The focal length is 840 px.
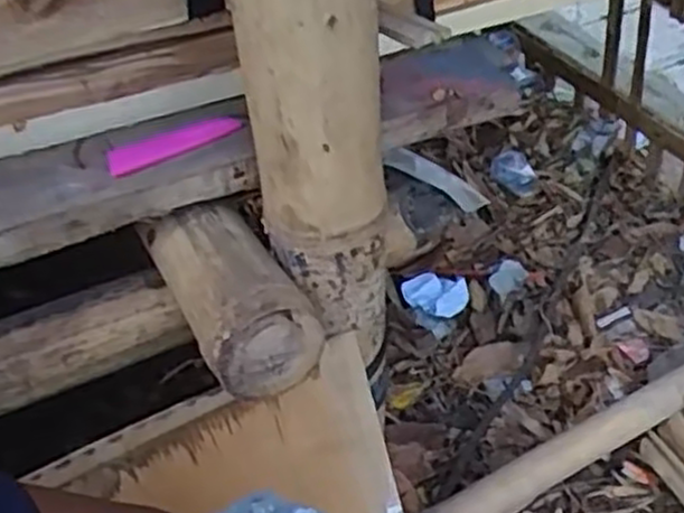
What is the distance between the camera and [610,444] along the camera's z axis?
913 millimetres

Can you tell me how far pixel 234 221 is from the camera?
623 millimetres

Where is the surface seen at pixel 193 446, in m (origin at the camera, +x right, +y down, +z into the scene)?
(-0.109, 0.140, 0.631)

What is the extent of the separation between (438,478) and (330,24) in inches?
27.16

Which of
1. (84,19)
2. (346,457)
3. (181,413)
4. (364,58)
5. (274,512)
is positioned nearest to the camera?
(274,512)

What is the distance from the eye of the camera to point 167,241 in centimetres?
61.9

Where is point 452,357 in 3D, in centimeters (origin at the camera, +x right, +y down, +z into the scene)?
(16.2, 14.8, 120.9)

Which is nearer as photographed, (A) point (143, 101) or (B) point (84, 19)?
(B) point (84, 19)

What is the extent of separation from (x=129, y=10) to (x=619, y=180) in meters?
1.110

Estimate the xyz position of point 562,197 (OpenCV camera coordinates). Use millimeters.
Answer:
(387, -104, 1448)

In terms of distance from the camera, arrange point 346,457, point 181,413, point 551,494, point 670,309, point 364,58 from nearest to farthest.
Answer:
point 364,58
point 181,413
point 346,457
point 551,494
point 670,309

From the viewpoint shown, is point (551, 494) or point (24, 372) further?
point (551, 494)

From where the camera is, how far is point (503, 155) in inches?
58.20

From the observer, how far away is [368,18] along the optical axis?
487 millimetres

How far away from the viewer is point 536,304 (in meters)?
1.253

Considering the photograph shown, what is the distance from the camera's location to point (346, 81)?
1.658 feet

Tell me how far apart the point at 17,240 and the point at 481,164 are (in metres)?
1.053

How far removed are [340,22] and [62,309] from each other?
12.96 inches

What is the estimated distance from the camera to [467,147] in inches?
58.90

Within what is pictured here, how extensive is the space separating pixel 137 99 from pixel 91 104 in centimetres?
3.3

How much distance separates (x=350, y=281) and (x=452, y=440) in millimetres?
528

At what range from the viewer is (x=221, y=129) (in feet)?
2.030

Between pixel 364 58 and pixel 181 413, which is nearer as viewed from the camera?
pixel 364 58
